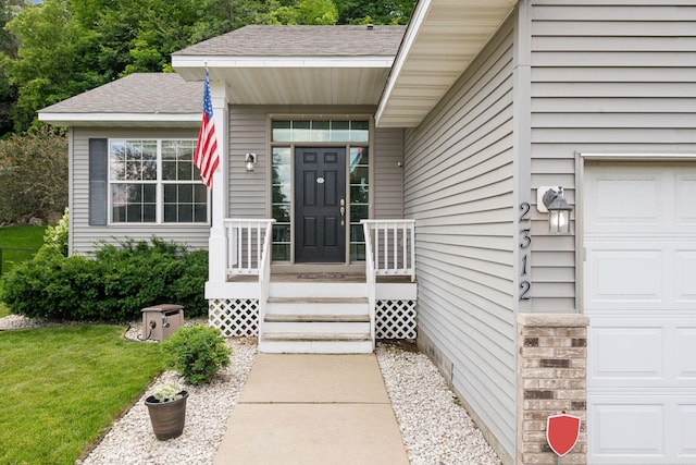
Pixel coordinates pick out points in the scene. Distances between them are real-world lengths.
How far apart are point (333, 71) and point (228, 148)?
212 cm

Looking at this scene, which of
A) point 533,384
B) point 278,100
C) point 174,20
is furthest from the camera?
point 174,20

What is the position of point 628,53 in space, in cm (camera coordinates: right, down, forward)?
(164, -104, 254)

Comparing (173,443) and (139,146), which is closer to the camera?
(173,443)

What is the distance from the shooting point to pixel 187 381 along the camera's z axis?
13.1 feet

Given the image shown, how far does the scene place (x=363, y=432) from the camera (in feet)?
10.4

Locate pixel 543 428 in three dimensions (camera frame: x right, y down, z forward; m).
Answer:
(1.09, 1.09, 2.43)

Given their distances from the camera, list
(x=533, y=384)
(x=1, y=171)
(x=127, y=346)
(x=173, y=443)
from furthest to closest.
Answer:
(x=1, y=171) → (x=127, y=346) → (x=173, y=443) → (x=533, y=384)

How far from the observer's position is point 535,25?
252 centimetres

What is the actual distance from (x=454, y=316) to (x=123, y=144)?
637cm

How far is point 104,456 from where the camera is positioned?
9.21ft

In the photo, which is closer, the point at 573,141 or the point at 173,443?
the point at 573,141

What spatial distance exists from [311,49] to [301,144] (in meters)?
1.68

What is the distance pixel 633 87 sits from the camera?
2535 millimetres

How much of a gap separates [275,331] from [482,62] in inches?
141

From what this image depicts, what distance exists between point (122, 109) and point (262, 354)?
4829 millimetres

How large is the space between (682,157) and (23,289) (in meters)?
7.36

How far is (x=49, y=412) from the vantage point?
341 cm

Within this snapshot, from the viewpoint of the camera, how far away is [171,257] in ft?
22.5

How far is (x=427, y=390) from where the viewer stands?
3.99 m

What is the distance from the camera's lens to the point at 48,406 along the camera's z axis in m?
3.52

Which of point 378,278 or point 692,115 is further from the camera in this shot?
point 378,278

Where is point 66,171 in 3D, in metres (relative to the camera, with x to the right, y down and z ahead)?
(-10.26, -2.22, 15.88)
